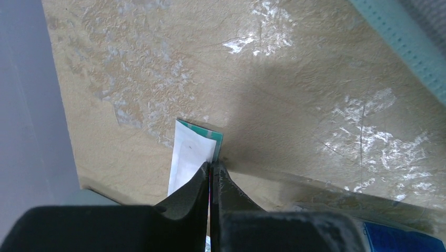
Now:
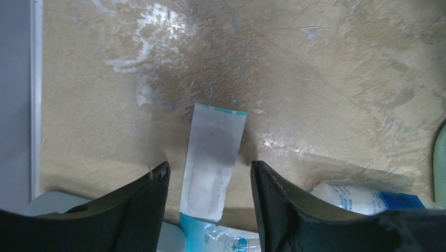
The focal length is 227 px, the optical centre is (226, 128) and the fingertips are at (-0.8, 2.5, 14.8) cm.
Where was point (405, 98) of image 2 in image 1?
[383, 103]
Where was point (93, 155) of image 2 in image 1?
[102, 163]
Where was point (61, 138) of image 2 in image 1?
[82, 150]
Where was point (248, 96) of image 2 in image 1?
[194, 113]
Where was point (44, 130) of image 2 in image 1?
[73, 145]
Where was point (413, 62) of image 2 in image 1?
[377, 56]
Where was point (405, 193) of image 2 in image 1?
[426, 234]
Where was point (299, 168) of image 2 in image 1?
[268, 186]
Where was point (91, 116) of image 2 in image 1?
[93, 134]
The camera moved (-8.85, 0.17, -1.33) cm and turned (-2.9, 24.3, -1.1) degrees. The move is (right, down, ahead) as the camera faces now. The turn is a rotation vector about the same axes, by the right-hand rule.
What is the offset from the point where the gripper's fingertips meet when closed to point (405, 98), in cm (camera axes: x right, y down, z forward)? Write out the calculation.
Same point in image 1: (383, 103)
Lens distortion: small
With the camera's turn undone = (383, 103) rotated by (2.9, -24.3, 1.1) degrees = (268, 98)
Shift in x = 268 - 405 = -137 px
Pixels from centre = 268 - 226 = 42 px
Depth = (focal length * move right - pixels from centre * move ahead) / shift = (227 * (-8.85) - 42 * (-1.33)) / (-137) = (-2008.95 - (-55.86)) / (-137) = -1953.09 / (-137) = 14.3 cm
Right of the camera: about 11.5 cm
Down from the camera: about -1.9 cm
From the fingertips = (right, down, depth) - fingertips = (11.5, -1.9, 14.3) - (-0.8, 2.5, 14.8) = (12.3, -4.4, -0.5) cm
Between the fingers? no
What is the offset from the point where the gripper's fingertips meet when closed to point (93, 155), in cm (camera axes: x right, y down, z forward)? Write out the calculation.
Same point in image 1: (102, 163)
Lens distortion: small
With the camera's turn undone = (102, 163) rotated by (2.9, -24.3, 1.1) degrees = (-73, 160)
Shift in x = -73 - 93 = -166 px
Pixels from centre = -73 - 226 = -299 px
Depth = (focal length * move right - pixels from centre * move ahead) / shift = (227 * (-8.85) - (-299) * (-1.33)) / (-166) = (-2008.95 - 397.67) / (-166) = -2406.62 / (-166) = 14.5 cm
Right of the camera = (x - centre x) * depth / focal length = (93 - 226) * 14.5 / 227 = -8.5 cm
Down from the camera = (y - centre y) * depth / focal length = (155 - 128) * 14.5 / 227 = 1.7 cm
From the fingertips = (right, down, depth) - fingertips = (-8.5, 1.7, 14.5) - (-0.8, 2.5, 14.8) = (-7.7, -0.8, -0.3) cm
Between the fingers? no
